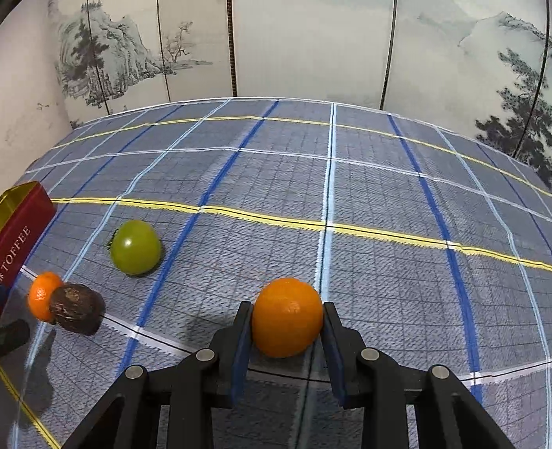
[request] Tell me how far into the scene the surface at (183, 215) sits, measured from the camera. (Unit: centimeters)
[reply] 19.0 cm
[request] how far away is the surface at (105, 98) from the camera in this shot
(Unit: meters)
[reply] 1.022 m
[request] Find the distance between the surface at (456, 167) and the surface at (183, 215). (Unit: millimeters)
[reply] 338 mm
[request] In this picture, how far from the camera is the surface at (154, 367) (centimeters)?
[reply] 10.3 cm
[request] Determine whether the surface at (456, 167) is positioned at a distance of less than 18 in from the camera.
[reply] yes
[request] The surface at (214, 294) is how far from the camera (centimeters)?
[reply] 13.9 cm
